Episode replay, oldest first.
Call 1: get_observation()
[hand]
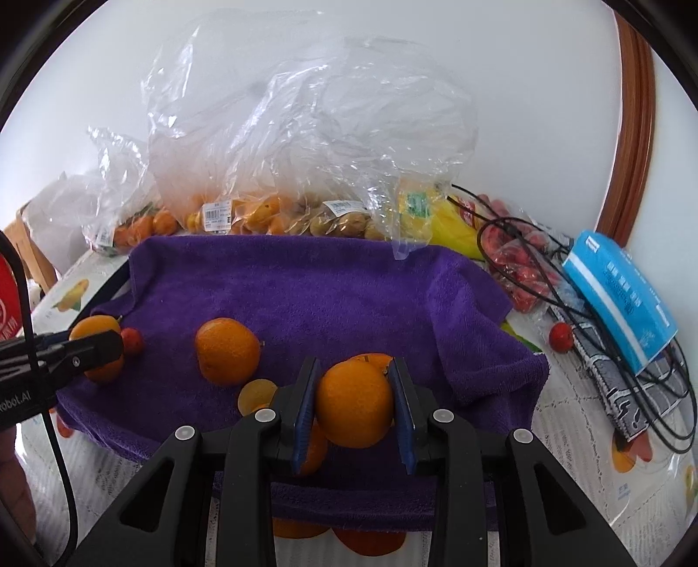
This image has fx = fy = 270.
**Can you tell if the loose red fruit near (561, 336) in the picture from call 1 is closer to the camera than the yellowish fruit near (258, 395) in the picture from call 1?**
no

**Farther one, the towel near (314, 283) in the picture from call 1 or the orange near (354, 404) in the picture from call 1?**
the towel

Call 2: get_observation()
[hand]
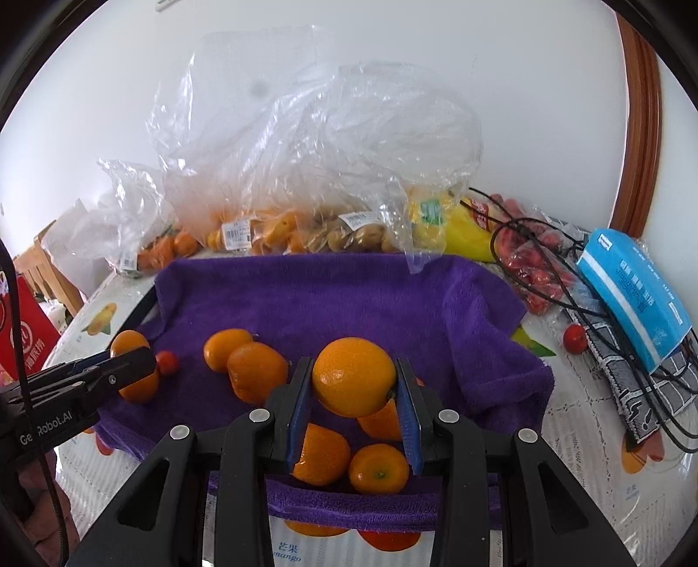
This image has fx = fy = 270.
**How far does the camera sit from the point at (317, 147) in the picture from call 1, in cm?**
22.1 cm

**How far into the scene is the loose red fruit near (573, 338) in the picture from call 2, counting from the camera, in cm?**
17.9 cm

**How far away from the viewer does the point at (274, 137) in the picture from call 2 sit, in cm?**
21.1 cm

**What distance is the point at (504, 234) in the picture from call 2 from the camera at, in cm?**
26.0 cm

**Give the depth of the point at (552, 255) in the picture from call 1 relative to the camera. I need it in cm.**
26.1 cm

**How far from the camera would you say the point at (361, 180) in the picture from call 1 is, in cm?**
20.9 cm

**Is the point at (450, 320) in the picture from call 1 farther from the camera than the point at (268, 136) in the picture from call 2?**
no

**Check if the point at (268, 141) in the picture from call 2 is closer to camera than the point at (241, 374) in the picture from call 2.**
no

